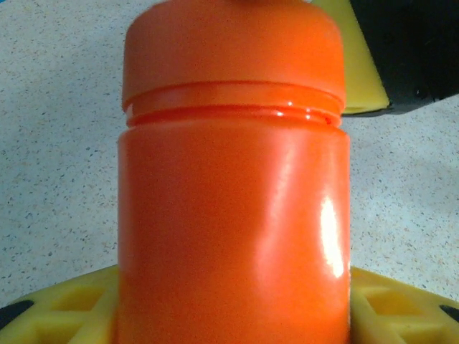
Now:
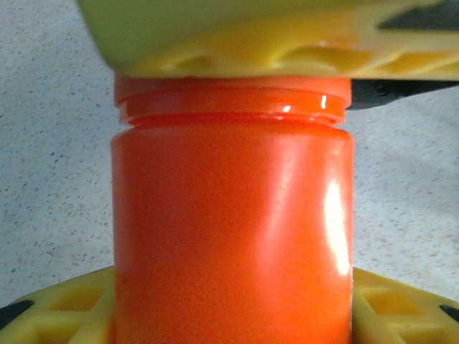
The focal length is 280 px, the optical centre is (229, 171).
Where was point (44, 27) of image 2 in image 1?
[84, 34]
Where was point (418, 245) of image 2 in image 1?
[446, 251]
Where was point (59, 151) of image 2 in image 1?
[94, 146]
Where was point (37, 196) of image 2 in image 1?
[73, 186]
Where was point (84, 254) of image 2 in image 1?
[115, 243]
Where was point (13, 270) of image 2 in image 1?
[50, 254]
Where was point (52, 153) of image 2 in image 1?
[88, 148]
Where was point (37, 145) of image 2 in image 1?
[74, 140]
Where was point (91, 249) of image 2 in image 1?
hidden
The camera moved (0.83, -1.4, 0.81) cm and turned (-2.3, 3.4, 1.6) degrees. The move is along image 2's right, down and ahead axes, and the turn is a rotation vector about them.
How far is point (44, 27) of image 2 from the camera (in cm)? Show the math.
In image 1: (84, 34)
Lens distortion: small
Without the rotation = (84, 34) rotated by (2.3, -3.4, -1.6) degrees = (55, 19)
Parallax in x = 55 - 44 = 11 px
Pixels from centre = 55 - 229 = -174 px
Depth = (focal length * move right - pixels from centre * move ahead) / parallax = (280 * 0.83 - (-174) * 0.81) / 11 = (232.4 - (-140.94)) / 11 = 373.34 / 11 = 33.9 cm
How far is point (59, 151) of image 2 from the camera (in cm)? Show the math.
In image 1: (94, 146)
Lens distortion: small
Without the rotation = (94, 146) rotated by (2.3, -3.4, -1.6) degrees = (71, 138)
Parallax in y = 138 - 151 = -13 px
Pixels from centre = 138 - 171 = -33 px
Depth = (focal length * move down - pixels from centre * move ahead) / parallax = (280 * (-1.4) - (-33) * 0.81) / (-13) = (-392 - (-26.73)) / (-13) = -365.27 / (-13) = 28.1 cm
